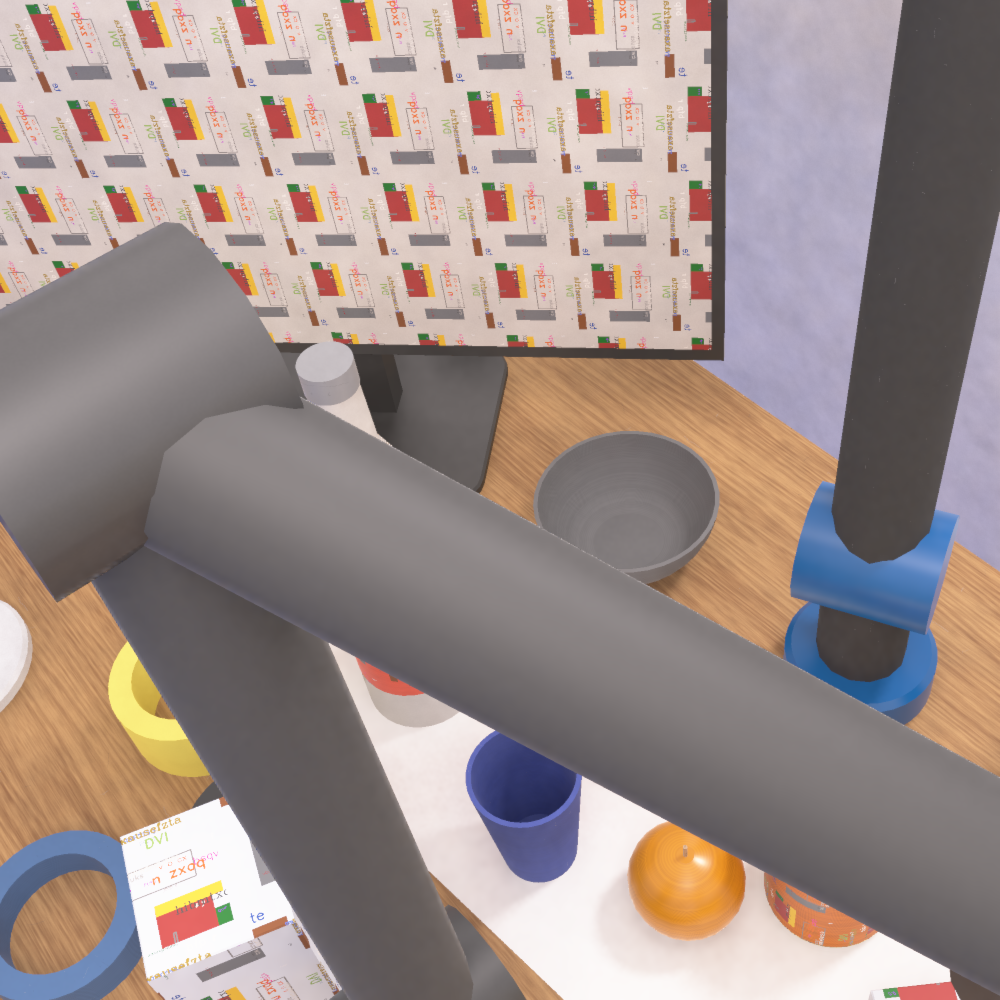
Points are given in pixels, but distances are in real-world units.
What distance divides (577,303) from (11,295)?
0.44 metres

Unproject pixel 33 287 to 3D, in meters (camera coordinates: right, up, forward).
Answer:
(-0.356, 0.162, 0.987)

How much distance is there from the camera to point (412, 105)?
0.81 meters

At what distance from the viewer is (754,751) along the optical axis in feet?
1.02

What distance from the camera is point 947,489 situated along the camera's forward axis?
1.36m

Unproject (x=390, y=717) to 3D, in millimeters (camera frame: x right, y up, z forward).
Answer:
(-73, -146, 867)

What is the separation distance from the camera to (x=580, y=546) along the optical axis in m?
0.94

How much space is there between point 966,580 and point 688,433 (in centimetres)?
23.6

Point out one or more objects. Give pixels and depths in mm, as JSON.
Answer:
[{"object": "bowl", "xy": [630, 501], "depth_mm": 961}, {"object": "monitor", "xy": [390, 179], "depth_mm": 856}]

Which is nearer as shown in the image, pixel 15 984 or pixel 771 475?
pixel 15 984

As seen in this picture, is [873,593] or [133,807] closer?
[873,593]

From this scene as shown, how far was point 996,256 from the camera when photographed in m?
1.13

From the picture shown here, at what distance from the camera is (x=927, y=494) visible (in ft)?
2.25

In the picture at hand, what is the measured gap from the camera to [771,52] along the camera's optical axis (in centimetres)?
121.1

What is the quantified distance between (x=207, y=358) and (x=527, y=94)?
0.55m

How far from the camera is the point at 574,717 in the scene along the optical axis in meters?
0.31

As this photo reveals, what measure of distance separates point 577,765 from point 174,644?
11.2 centimetres

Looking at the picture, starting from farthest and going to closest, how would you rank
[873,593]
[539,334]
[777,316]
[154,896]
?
[777,316]
[539,334]
[873,593]
[154,896]
